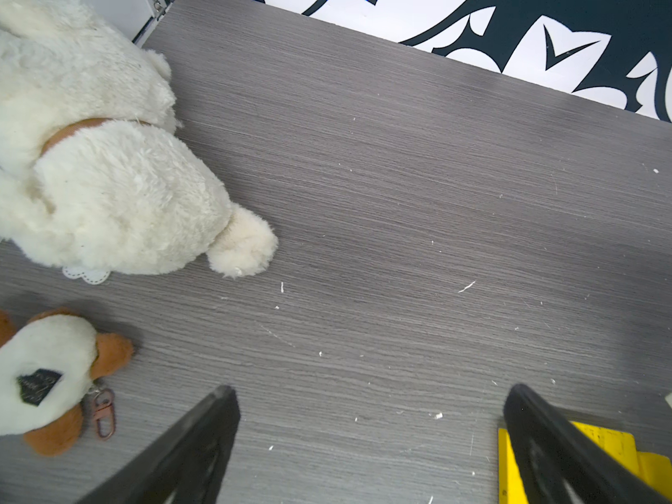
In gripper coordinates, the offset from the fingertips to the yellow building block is 9.7 inches right, 7.1 inches down and 2.8 inches forward.
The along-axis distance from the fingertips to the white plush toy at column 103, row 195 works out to 4.3 inches.
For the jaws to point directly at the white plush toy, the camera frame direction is up.
